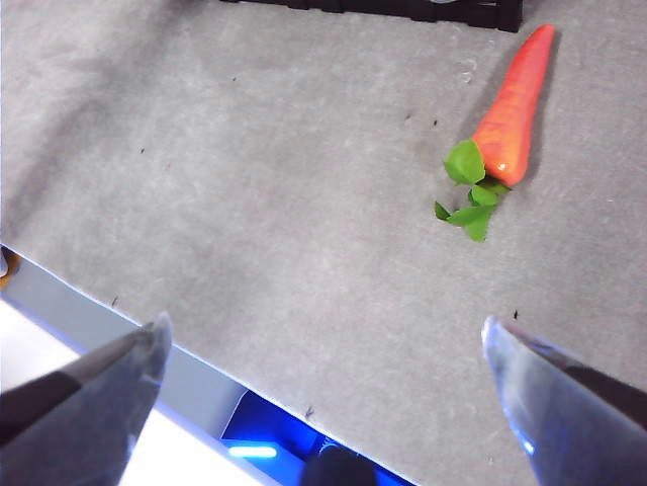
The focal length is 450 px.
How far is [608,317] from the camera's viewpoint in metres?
0.29

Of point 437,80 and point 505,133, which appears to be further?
point 437,80

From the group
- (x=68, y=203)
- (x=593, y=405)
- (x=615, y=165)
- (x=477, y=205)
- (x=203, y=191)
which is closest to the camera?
(x=593, y=405)

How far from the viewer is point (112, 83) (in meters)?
0.53

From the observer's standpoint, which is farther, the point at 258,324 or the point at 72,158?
the point at 72,158

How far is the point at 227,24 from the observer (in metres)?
0.49

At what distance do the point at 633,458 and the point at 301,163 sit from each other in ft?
1.17

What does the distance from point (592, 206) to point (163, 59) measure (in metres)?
0.46

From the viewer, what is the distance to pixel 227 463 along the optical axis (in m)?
0.36

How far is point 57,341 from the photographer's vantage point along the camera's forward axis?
450 millimetres

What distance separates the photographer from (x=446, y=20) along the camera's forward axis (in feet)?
1.32

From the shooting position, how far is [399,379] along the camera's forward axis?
1.070 ft

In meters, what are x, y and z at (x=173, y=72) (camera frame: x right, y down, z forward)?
(-0.173, -0.185, 0.501)

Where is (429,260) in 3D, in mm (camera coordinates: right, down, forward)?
(74, 15, 345)

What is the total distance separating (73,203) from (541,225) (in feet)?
1.50

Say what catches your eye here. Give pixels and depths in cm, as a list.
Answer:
- carrot [510, 100]: 32.9 cm

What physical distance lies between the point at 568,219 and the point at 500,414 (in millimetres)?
142

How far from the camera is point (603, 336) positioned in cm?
29.3
